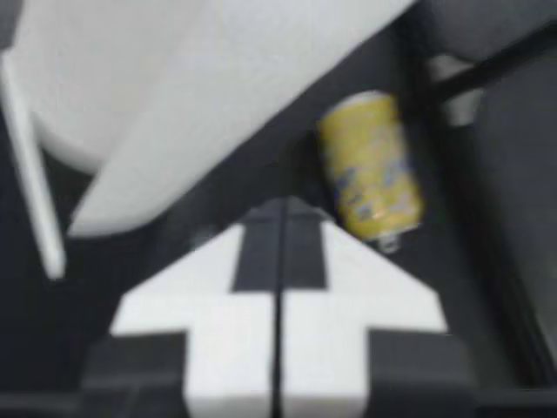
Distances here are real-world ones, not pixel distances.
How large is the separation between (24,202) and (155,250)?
0.09 m

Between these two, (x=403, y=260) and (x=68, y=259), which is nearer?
(x=68, y=259)

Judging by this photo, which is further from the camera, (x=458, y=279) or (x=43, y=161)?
(x=458, y=279)

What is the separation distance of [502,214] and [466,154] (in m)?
0.07

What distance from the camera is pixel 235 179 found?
453mm

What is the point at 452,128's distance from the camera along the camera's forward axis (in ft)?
1.96

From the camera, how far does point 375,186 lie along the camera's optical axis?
457 mm

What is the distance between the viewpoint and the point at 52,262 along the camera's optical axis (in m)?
0.36

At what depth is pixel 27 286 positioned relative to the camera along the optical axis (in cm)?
35.0

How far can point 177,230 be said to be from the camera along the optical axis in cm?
41.3

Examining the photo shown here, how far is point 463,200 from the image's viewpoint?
585 mm

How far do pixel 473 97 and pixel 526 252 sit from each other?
17.7 centimetres

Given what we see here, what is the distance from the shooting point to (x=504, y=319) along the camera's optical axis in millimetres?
576

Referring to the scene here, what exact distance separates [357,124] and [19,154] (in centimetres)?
26.1

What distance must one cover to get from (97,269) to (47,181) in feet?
0.22

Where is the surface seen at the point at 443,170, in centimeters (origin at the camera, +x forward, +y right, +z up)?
(58.5, 17.7, 5.0)

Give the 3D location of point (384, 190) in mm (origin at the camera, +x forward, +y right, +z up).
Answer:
(456, 89, 22)

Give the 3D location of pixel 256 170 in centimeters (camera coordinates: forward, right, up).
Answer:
(46.6, -1.6, 3.9)

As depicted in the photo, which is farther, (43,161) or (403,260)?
(403,260)

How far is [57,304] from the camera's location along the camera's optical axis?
35.7cm

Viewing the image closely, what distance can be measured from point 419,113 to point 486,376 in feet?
0.91
